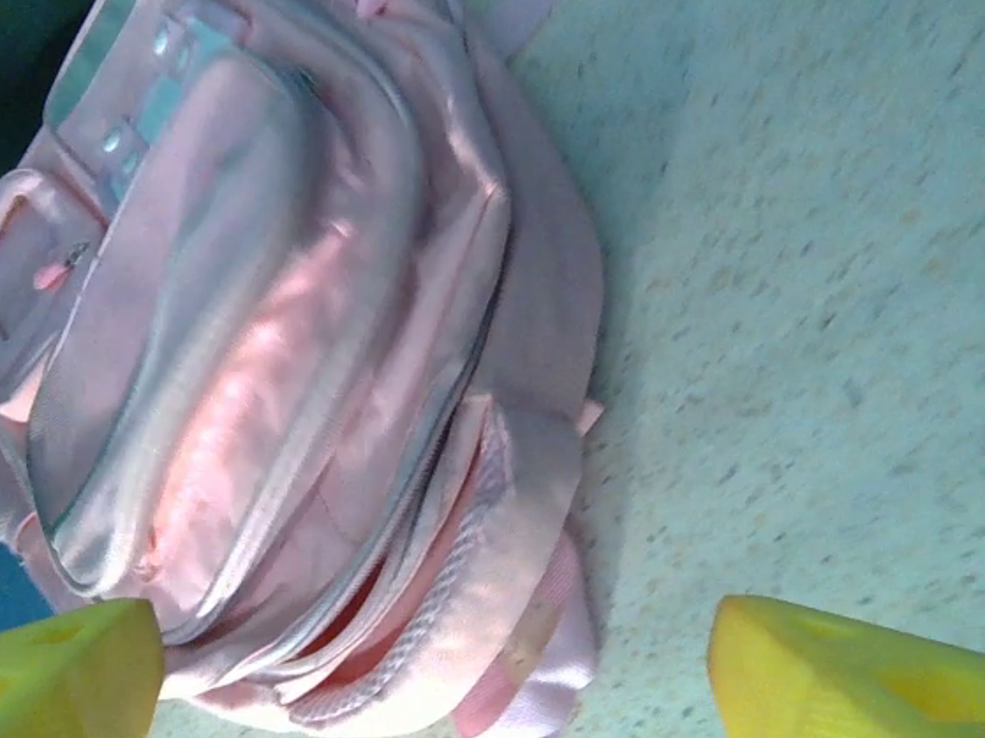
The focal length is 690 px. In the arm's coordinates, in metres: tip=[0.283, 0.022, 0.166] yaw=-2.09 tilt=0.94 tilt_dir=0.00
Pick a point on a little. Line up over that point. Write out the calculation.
Little: pixel (388, 601)
Where the gripper would land: (711, 615)
Error right in the picture ≈ -0.079 m
Error up in the picture ≈ 0.005 m
Picture right, in the arm's axes = (cos(yaw), sin(yaw)) = (cos(-2.09), sin(-2.09)) = (-0.496, -0.868)
Picture up, in the arm's axes = (-sin(yaw), cos(yaw)) = (0.868, -0.496)
Move = error right × picture right + error up × picture up = -0.079 × (-0.496, -0.868) + 0.005 × (0.868, -0.496) = (0.044, 0.066) m
New position = tip + move = (0.283, 0.022) + (0.044, 0.066) = (0.327, 0.088) m
Distance to move = √(0.044² + 0.066²) = 0.079 m
Already lined up (within 0.02 m)? 0.079 ≥ 0.02, so no
